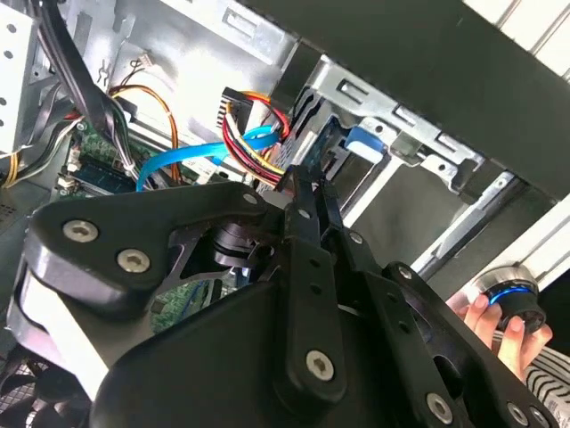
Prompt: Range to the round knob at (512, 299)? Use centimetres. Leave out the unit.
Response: 38.1

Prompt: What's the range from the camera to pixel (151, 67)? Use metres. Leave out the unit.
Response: 0.286

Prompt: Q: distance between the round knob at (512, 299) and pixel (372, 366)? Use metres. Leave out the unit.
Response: 0.385

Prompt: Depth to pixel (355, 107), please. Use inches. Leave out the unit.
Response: 5.3

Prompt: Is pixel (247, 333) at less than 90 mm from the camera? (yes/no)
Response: Yes

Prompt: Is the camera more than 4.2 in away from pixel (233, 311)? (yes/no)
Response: No

